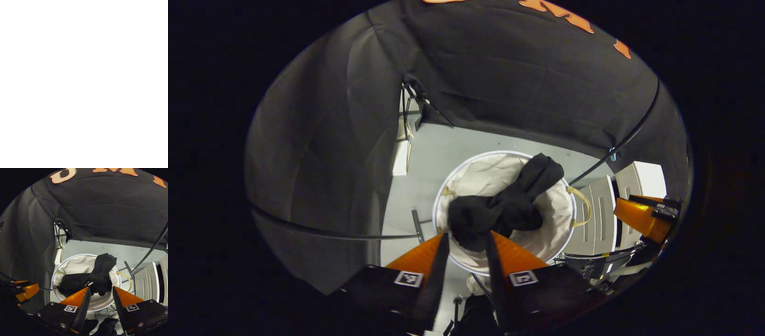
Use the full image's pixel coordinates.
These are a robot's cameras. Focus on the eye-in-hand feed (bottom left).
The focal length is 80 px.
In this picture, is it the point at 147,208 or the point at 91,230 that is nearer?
the point at 147,208

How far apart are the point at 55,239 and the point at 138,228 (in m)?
1.076

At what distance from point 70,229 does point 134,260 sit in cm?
101.5

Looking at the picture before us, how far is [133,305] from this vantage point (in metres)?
0.054

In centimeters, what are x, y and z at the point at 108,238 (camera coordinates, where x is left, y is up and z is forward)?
(-32.4, 20.0, 94.2)

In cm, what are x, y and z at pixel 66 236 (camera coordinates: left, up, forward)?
(27.6, 26.5, 109.3)

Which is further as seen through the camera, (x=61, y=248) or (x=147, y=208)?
(x=61, y=248)

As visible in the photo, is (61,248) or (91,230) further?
(61,248)

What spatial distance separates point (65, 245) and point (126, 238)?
865 millimetres

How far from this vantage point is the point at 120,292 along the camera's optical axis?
0.353ft

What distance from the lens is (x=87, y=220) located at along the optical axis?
76.5 centimetres

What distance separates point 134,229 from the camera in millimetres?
649

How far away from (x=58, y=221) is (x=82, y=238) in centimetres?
44.4

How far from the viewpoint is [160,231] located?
1.568 ft

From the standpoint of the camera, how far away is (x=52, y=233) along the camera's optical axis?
0.931 metres

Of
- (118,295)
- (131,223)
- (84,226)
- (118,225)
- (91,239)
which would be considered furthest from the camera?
(91,239)

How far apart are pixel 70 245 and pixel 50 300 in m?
1.000

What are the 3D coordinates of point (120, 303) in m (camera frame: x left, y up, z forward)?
(-0.047, -0.085, 0.073)

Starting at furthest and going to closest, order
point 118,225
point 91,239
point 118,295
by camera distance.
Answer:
point 91,239 > point 118,225 > point 118,295

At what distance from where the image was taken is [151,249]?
32.2 cm

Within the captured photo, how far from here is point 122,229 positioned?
2.389ft

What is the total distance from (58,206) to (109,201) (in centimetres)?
55.7

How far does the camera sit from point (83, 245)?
1.057 meters
